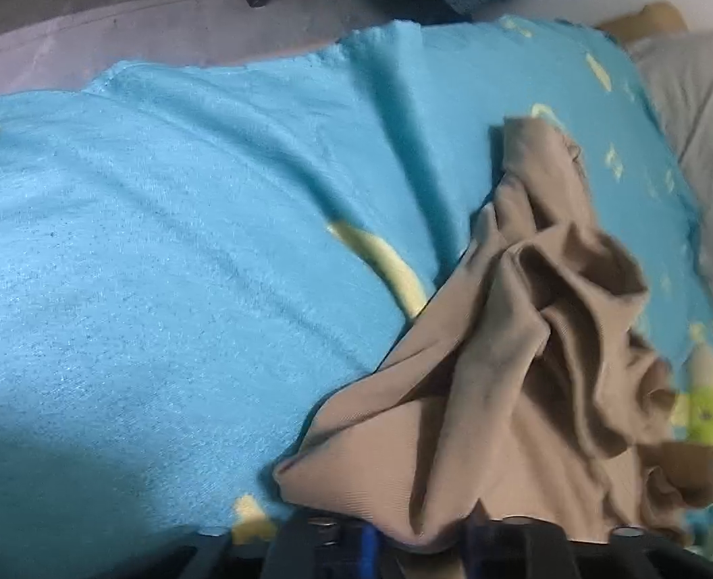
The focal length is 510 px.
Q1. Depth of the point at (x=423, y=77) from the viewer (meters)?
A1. About 0.245 meters from the camera.

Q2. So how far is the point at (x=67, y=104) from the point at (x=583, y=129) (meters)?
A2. Somewhere around 0.507 meters.

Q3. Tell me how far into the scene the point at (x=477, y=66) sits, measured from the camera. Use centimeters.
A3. It's roughly 36.0 centimeters from the lens.

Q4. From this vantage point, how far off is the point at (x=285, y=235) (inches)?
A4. I'd say 7.1 inches.

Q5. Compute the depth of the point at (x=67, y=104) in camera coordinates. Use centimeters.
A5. That's 15.1 centimeters.

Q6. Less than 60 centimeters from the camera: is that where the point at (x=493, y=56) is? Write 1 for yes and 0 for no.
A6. 1

